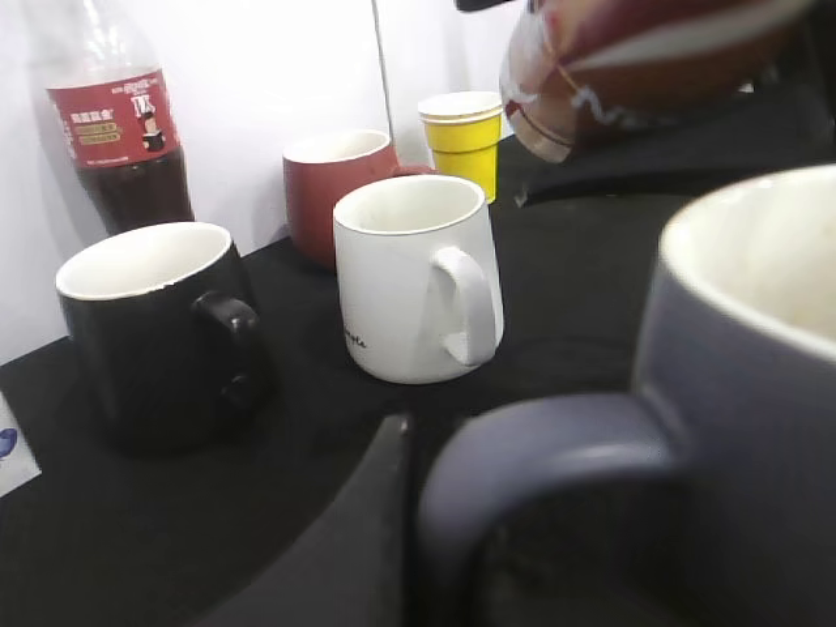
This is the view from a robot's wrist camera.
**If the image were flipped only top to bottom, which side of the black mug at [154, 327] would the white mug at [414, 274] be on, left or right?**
right

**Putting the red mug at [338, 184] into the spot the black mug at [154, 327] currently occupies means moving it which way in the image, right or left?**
left

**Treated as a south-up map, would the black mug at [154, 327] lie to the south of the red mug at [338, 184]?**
no

